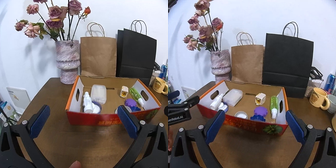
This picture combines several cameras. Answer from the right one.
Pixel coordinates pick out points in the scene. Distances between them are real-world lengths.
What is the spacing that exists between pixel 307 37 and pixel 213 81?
0.75 metres

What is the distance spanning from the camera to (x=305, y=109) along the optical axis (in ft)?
0.99

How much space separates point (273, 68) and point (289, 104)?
0.645 ft

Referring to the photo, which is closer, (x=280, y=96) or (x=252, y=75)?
(x=280, y=96)

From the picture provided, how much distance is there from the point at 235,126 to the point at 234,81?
249 mm

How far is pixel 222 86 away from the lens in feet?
1.33

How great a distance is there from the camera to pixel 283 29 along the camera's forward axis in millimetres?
359

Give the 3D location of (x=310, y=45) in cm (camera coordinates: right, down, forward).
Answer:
(28.3, -19.3, 27.4)

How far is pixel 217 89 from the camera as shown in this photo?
0.37 m

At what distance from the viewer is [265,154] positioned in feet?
0.48

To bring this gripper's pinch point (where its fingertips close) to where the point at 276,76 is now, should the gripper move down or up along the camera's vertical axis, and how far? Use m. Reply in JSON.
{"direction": "up", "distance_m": 0.080}

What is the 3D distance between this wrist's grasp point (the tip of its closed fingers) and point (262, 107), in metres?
0.19

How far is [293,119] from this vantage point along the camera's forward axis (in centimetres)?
7.7

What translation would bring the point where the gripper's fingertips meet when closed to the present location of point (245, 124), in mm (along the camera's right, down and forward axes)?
(-26, 73, 78)

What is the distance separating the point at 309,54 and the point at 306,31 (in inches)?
7.78

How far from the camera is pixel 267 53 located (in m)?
0.36

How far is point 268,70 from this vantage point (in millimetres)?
384

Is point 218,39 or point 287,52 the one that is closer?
point 287,52

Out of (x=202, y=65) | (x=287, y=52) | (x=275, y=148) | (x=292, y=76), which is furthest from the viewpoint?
(x=202, y=65)

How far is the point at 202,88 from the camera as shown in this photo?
0.49 m

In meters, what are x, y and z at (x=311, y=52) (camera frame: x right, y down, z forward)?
(0.291, -0.159, 0.286)

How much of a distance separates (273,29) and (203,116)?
57.1 centimetres

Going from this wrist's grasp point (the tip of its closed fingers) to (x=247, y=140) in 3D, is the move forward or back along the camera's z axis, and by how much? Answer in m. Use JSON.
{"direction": "forward", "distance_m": 0.064}

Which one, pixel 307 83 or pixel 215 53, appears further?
pixel 215 53

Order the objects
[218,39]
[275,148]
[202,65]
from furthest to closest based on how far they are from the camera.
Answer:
1. [202,65]
2. [218,39]
3. [275,148]

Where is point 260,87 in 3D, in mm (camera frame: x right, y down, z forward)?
(44, 18, 393)

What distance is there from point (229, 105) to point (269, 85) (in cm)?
20.8
